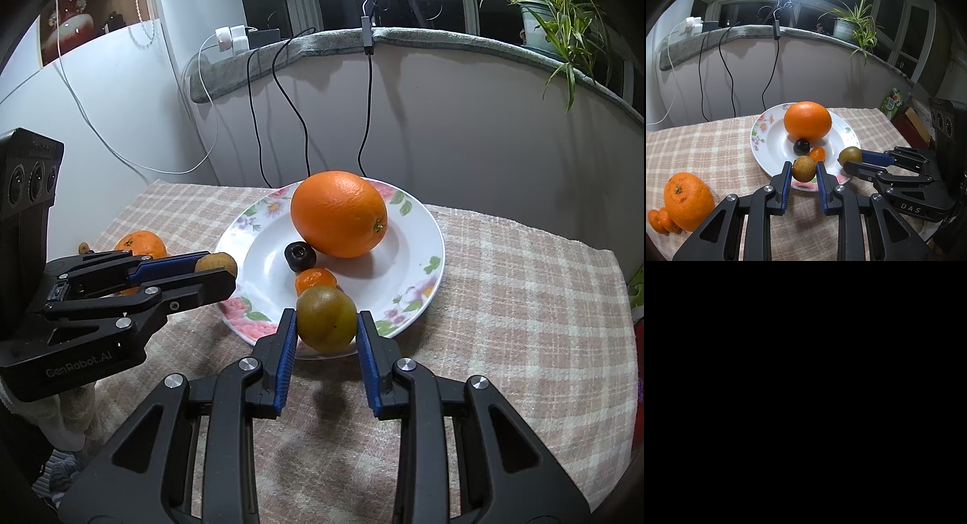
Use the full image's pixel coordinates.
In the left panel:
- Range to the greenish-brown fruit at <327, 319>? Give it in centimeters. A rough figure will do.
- 11 centimeters
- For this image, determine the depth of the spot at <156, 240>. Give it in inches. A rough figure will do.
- 8 inches
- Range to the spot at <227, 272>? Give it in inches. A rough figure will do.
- 5 inches
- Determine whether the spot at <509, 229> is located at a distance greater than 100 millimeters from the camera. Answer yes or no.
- yes
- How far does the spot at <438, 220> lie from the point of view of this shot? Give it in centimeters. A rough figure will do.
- 23 centimeters
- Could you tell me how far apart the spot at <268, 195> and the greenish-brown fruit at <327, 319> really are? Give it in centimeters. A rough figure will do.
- 16 centimeters
